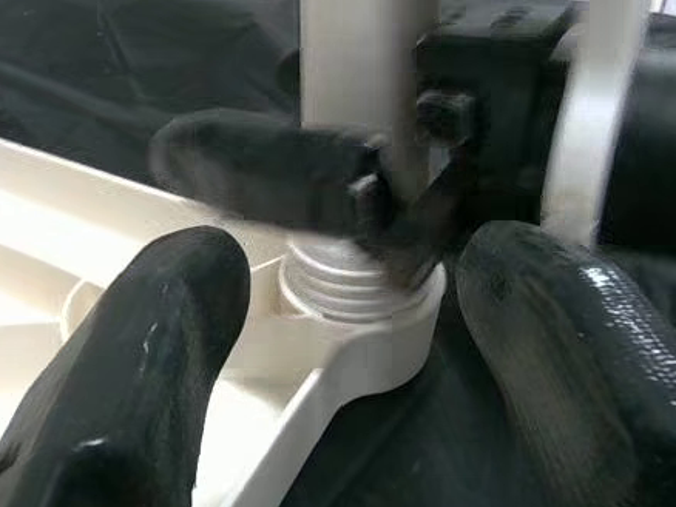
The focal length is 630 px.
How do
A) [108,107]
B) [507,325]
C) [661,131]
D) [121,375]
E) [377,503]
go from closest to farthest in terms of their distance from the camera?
[121,375] → [507,325] → [661,131] → [377,503] → [108,107]

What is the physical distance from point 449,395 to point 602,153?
0.412 ft

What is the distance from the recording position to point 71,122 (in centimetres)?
37.5

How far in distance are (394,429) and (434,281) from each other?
0.172ft

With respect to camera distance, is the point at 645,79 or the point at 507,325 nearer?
the point at 507,325

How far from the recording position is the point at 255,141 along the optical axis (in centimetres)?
13.7

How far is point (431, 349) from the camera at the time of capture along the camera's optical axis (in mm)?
242

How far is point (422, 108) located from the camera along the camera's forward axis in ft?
0.502

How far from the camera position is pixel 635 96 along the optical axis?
12.8 centimetres

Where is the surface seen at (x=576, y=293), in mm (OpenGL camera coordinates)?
(27, -4, -72)

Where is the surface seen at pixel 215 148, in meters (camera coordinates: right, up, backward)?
(-0.028, 0.024, -0.141)

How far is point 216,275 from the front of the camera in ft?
0.289

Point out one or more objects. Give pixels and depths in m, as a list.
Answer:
- corner socket [363,290]: 0.190 m

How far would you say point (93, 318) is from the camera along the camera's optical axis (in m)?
0.070

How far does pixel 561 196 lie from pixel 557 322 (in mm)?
64

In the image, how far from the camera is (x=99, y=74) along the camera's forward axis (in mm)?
430

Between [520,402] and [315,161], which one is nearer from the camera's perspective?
[520,402]

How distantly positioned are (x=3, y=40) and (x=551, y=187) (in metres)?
0.467
